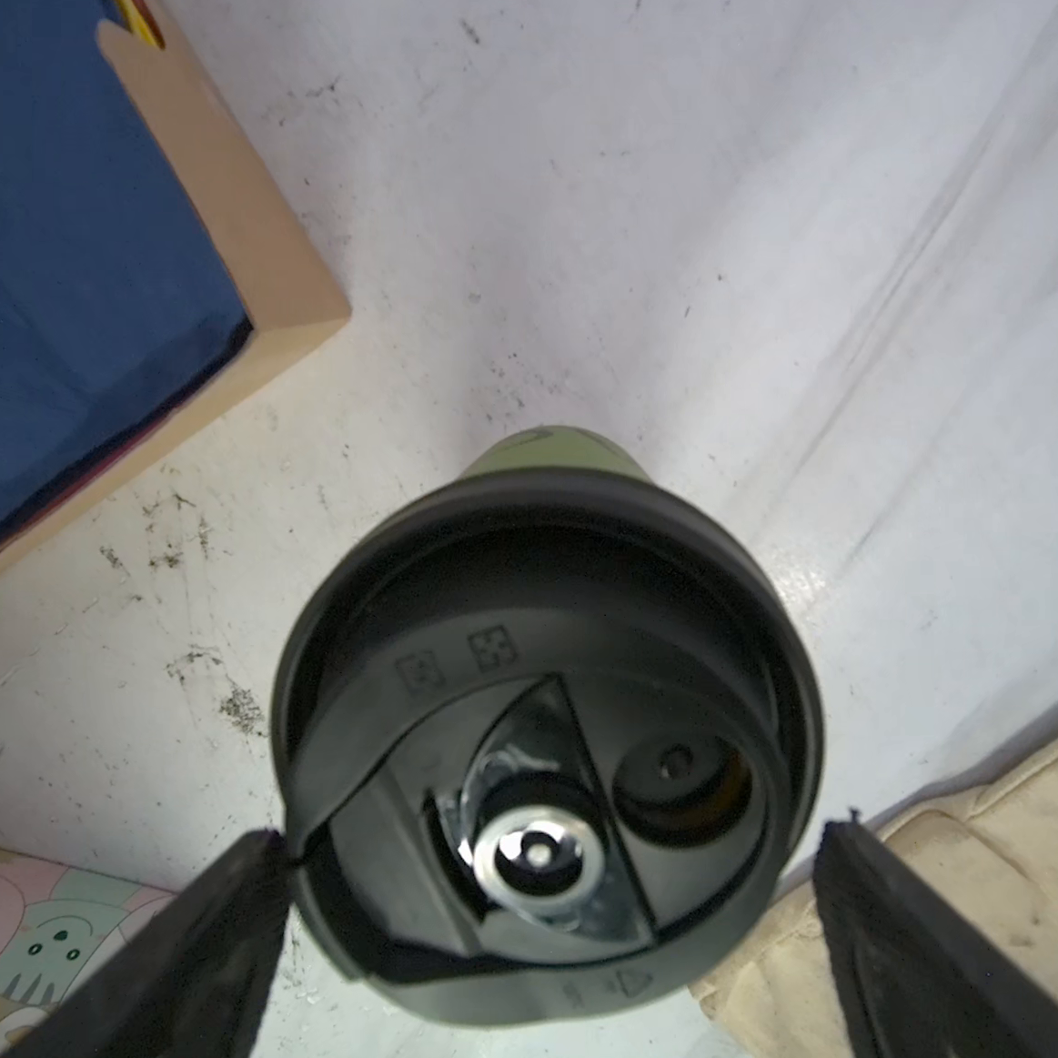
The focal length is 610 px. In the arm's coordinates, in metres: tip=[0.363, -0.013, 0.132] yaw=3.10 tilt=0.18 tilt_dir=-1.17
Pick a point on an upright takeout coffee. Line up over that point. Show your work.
Upright takeout coffee: at (534, 631)
Spot straight below the gripper: (538, 857)
Offset right in the image ≈ 0.000 m
Offset up in the image ≈ 0.040 m
Image right, in the arm's axes = (cos(yaw), sin(yaw)) = (cos(3.10), sin(3.10)) = (-0.999, 0.042)
Image up, in the arm's axes = (-sin(yaw), cos(yaw)) = (-0.042, -0.999)
Move = offset right × image right + offset up × image up = 0.000 × (-0.999, 0.042) + 0.040 × (-0.042, -0.999) = (-0.002, -0.040) m
New position = tip + move = (0.363, -0.013) + (-0.002, -0.040) = (0.361, -0.053) m
Length of the move = √((-0.002)² + (-0.040)²) = 0.040 m
Already lined up (within 0.02 m)? 0.040 ≥ 0.02, so no
